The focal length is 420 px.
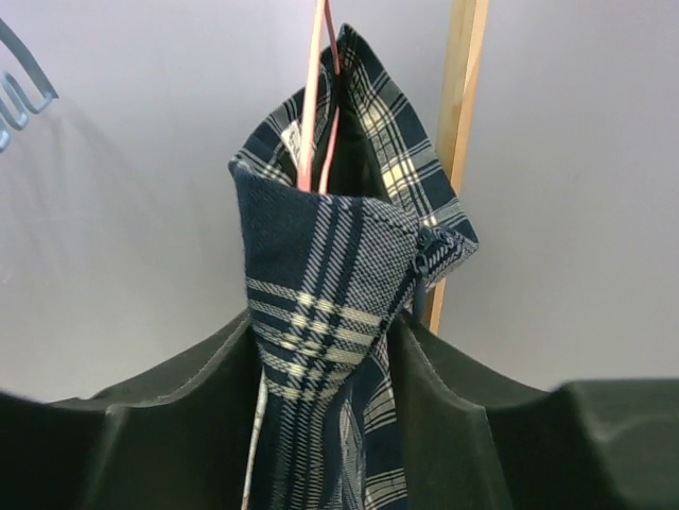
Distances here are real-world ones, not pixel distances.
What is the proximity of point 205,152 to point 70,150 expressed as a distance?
137mm

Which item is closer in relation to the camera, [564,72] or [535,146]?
[564,72]

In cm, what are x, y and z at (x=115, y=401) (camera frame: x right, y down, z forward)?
(-3.7, 2.3, 6.7)

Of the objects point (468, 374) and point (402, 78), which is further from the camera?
point (402, 78)

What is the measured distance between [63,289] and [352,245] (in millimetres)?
462

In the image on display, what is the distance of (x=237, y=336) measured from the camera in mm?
111

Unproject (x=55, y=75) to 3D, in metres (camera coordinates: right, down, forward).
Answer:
(-0.260, -0.164, 0.373)

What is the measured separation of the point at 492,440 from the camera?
5.0 centimetres

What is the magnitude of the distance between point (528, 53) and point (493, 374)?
14.16 inches

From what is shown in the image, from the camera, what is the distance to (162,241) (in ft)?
1.637

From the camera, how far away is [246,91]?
49.3cm

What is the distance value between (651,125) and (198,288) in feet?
1.673

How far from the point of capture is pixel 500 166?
1.349 ft

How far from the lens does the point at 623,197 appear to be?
1.098 feet

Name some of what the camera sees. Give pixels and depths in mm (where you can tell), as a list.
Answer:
- wooden rack (464, 106): 306 mm
- pink hanger (311, 106)
- plaid skirt (318, 266): 104 mm

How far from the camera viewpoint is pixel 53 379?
1.577 ft

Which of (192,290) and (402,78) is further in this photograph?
(192,290)

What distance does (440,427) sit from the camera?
0.066 metres
